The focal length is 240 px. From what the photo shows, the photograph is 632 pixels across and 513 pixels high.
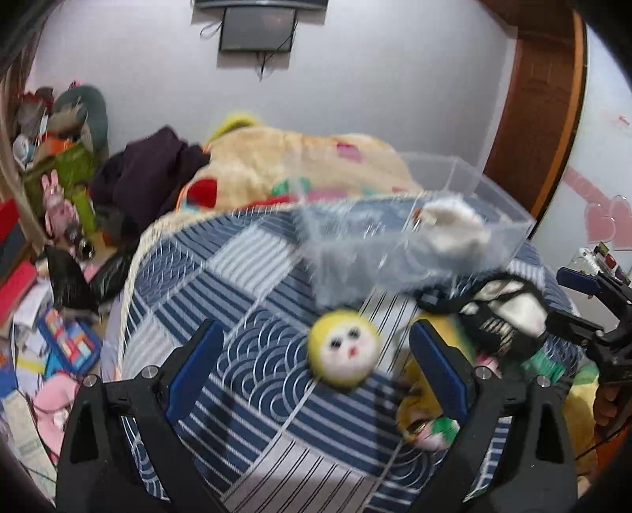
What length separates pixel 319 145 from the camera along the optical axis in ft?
2.291

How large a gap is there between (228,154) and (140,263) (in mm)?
502

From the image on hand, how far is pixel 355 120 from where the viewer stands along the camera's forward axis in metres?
1.411

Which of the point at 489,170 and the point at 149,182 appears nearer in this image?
the point at 149,182

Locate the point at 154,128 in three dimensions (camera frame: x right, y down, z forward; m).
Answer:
(-0.974, -0.770, 1.073)

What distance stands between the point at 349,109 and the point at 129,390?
1648 millimetres

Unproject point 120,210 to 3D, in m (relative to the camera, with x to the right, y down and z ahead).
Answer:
(-0.536, -0.123, 0.497)

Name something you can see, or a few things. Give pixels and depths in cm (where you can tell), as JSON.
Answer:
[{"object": "clear plastic bin", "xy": [466, 220]}, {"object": "beige blanket", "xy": [284, 161]}, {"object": "round yellow plush", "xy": [342, 351], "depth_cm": 13.7}, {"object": "wooden door", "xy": [541, 98]}, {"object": "blue-and-white patterned quilt", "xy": [221, 299], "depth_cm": 19.3}]

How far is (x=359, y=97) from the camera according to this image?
1.295m

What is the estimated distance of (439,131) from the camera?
1570 millimetres

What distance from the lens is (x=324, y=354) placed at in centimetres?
13.9

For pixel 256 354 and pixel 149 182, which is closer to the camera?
pixel 256 354

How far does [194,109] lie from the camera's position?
3.599 feet

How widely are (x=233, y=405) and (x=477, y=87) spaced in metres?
2.365

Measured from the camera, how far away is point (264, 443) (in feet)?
0.384

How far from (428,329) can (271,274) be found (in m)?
0.151

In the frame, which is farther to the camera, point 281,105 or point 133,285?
point 281,105

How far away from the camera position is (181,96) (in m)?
1.013
